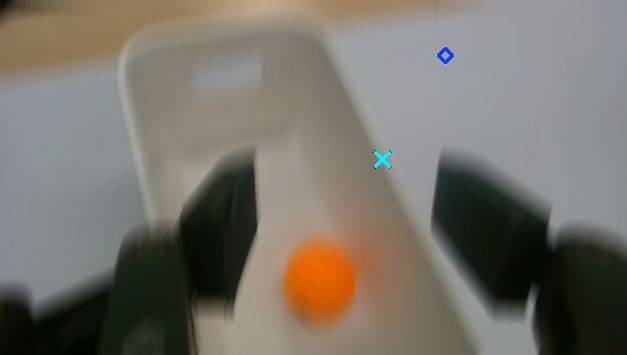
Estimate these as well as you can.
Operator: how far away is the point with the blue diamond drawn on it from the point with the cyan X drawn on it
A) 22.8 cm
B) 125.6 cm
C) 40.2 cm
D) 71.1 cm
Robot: A
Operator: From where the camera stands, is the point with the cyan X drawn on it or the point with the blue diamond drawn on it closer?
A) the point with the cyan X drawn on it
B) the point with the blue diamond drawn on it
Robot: A
